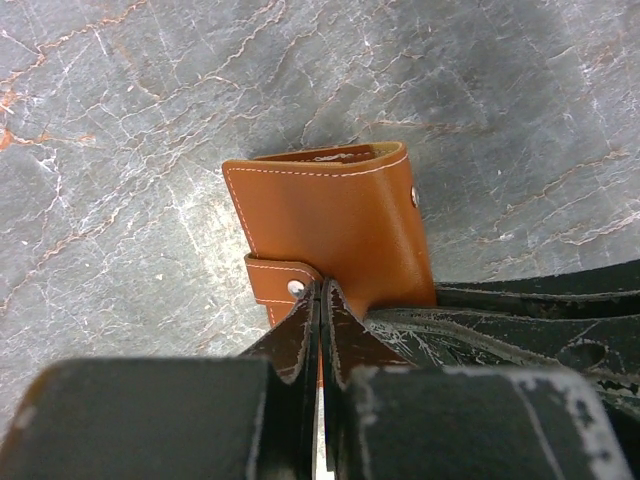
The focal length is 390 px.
**Measure the straight-line distance from point <71, 388> to point <418, 19>. (in m)**
About 0.173 m apart.

**Between point <71, 388> and point <532, 93>, which is further from where the shot was taken?**
That's point <532, 93>.

**I'd like to know which is nearer the camera: point <212, 284> or point <418, 19>.**
Point <418, 19>.

**How far do you reckon point <437, 237> is from point <212, 284>? (in m)**
0.106 m

**For this image, is point <493, 92> less than 0.1 m away from the camera?**
No.

